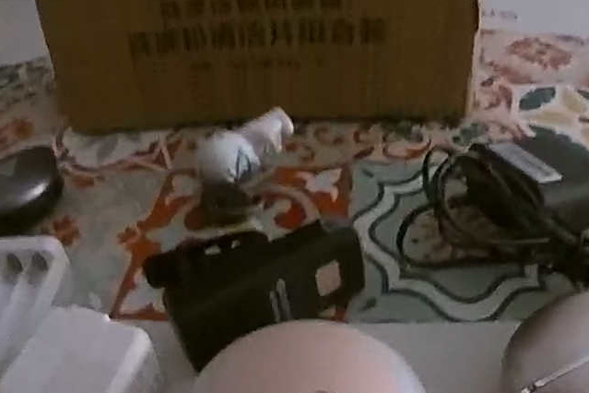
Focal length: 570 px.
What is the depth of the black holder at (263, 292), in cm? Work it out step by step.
Actual size: about 7.0 cm
Edges: (167, 317), (356, 232)
Size in pixels = sqrt((356 - 167)^2 + (317 - 232)^2) = 207 px
Distance = focal length * actual size / size in pixels = 570 * 7.0 / 207 = 19.3 cm
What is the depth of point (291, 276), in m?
0.190
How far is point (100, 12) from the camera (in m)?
0.256
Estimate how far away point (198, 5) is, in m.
0.252
